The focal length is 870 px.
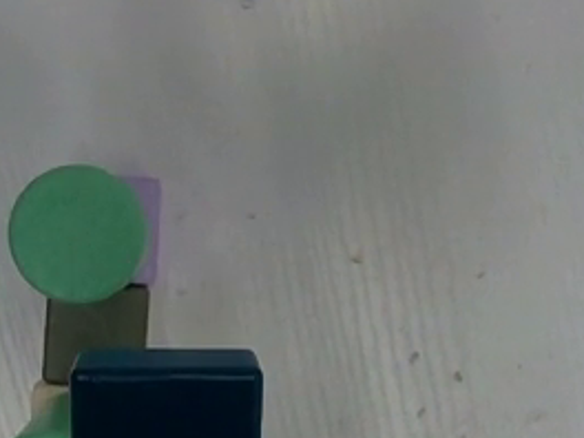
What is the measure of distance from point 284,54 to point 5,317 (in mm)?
119

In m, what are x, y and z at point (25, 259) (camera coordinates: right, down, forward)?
(-0.056, 0.008, 0.179)

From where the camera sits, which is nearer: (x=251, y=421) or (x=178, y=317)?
(x=251, y=421)

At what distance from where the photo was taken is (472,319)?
0.285 meters

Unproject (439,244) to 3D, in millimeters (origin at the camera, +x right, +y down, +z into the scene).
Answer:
(46, 9, 285)

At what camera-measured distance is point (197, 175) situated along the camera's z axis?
10.81 inches

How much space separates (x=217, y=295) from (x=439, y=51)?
0.102 meters

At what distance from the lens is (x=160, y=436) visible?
0.130m

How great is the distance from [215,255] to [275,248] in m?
0.019

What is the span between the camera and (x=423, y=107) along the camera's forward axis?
0.940 ft

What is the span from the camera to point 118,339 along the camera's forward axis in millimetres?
240

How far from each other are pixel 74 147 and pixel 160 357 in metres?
0.146

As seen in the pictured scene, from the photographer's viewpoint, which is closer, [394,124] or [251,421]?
[251,421]

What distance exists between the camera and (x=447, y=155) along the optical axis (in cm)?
28.7

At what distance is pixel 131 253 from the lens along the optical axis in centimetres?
18.2

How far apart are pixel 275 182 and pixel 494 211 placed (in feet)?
0.230

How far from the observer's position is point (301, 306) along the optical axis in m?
0.277

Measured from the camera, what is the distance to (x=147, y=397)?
129mm

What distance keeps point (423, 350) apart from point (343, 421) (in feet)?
0.111

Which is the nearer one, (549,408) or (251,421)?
(251,421)

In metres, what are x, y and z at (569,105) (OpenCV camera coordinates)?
(0.086, -0.035, 0.293)
